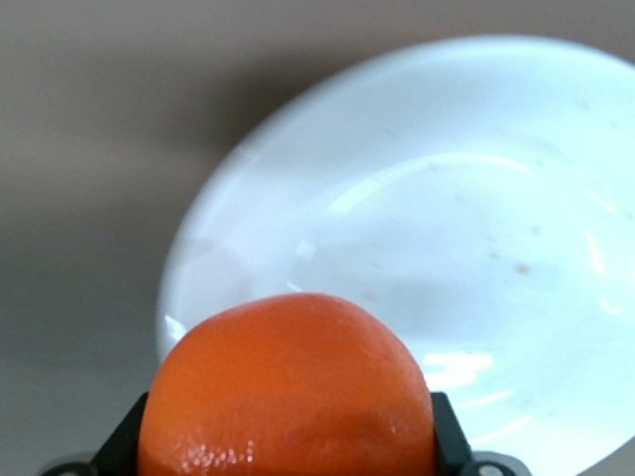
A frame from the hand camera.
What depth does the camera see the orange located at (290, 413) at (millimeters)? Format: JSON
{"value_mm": 117}
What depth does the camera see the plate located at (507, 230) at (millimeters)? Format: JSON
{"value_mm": 225}
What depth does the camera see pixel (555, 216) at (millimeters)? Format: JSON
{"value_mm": 224}
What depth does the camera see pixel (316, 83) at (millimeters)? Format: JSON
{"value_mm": 190}
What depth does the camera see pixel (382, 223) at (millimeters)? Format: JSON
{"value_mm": 216}
